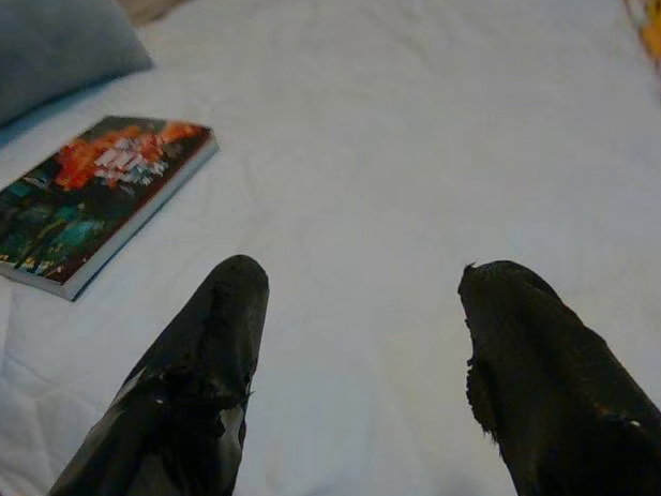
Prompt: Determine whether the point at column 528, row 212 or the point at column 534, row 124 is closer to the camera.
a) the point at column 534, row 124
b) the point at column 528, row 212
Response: b)

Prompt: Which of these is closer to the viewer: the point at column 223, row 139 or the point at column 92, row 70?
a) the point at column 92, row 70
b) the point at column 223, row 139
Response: b)

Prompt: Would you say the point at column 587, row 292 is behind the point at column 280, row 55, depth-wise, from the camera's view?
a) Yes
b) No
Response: b)

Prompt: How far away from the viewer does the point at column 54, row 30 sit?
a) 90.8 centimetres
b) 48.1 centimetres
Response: b)

